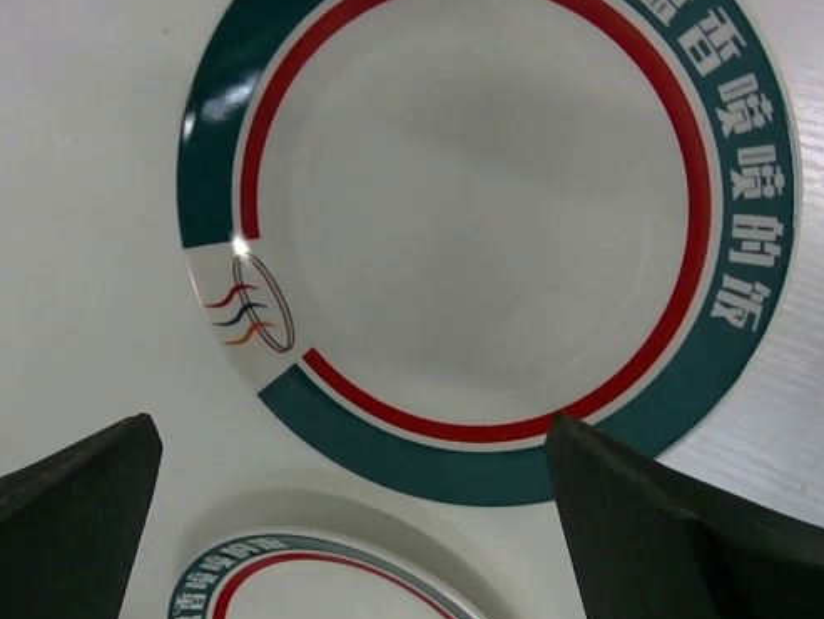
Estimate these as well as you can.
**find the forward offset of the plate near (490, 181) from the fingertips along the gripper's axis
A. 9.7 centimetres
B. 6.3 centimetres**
A

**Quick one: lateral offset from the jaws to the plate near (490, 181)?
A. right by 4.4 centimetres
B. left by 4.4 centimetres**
A

